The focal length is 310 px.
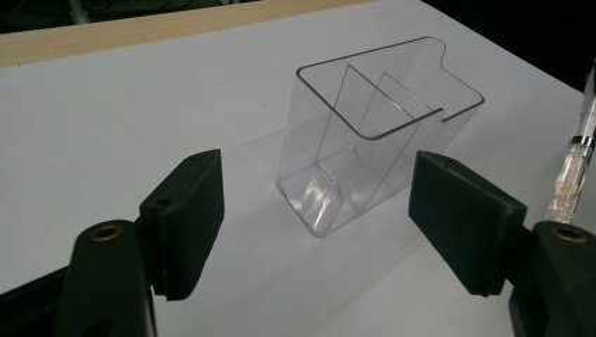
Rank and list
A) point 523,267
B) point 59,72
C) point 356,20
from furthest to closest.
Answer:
point 356,20, point 59,72, point 523,267

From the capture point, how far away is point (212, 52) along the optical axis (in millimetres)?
340

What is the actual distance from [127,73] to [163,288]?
0.287m

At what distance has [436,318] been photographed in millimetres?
197

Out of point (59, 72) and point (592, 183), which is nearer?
point (59, 72)

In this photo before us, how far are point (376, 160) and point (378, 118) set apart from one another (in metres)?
0.083

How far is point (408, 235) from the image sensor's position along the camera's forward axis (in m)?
0.233

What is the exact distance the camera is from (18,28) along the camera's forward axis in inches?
51.91

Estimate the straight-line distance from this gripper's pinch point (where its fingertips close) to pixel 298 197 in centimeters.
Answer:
10.9

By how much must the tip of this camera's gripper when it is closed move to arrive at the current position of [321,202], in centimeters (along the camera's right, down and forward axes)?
(0.5, 1.5, 8.6)

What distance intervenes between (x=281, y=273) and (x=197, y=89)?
0.645 ft

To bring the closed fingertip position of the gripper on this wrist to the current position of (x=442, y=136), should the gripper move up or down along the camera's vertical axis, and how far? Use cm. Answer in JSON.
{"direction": "up", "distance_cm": 2.9}

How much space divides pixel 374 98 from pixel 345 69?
46mm

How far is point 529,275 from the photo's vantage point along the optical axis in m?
0.067

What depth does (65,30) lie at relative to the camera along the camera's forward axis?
1.158 feet

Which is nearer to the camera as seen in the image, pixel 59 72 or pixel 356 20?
pixel 59 72

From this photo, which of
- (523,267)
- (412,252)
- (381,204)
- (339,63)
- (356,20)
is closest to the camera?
(523,267)

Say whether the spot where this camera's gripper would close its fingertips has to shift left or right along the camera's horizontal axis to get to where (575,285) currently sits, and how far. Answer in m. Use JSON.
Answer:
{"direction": "right", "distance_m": 0.039}

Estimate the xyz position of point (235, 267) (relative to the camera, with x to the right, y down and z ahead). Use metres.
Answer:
(-0.040, 0.064, 0.196)

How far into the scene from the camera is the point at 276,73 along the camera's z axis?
0.335 meters

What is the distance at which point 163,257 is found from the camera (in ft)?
0.230

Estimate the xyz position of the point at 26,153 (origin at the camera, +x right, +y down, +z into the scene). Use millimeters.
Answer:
(-200, -11, 222)

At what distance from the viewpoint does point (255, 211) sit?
0.224 m

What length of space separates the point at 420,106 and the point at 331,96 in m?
0.066

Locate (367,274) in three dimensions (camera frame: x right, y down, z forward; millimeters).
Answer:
(47, 72, 208)

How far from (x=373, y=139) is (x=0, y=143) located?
267 mm
